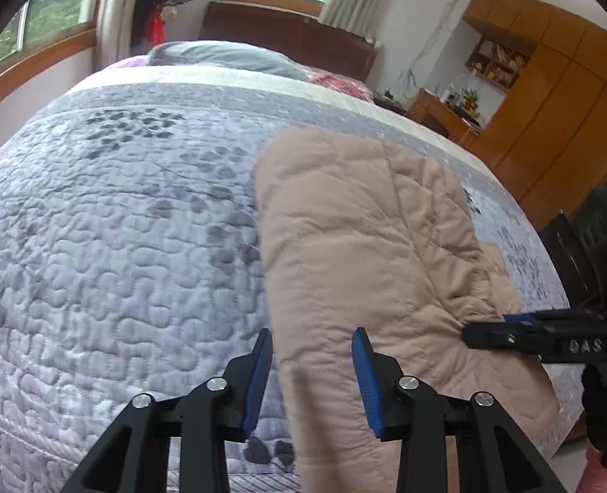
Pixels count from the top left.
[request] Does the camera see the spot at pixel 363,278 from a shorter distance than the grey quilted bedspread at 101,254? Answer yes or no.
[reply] Yes.
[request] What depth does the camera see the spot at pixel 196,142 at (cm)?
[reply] 31 centimeters.
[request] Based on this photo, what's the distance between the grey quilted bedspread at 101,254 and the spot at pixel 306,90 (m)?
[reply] 0.61 meters.
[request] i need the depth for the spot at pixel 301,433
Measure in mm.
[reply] 108 millimeters.
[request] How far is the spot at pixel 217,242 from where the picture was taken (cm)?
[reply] 22 centimeters.
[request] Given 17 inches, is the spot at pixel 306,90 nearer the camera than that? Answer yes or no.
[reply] No.
